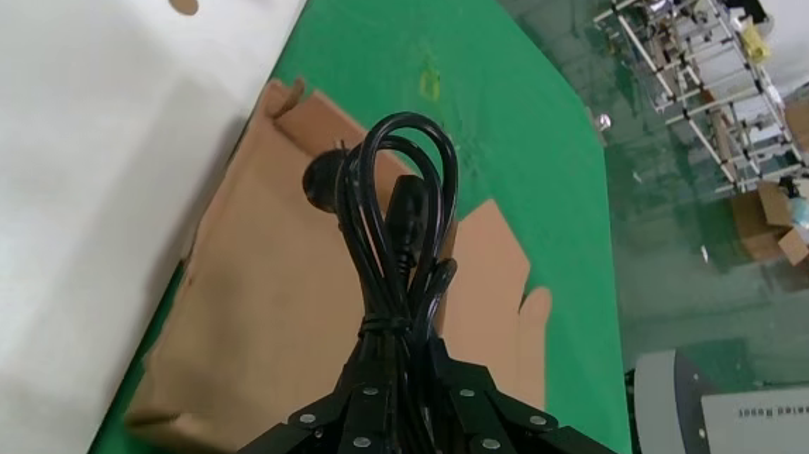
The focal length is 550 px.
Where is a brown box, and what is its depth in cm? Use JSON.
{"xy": [761, 213], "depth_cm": 466.6}
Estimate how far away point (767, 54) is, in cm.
375.0
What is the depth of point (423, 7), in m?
0.70
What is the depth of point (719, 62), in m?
4.42
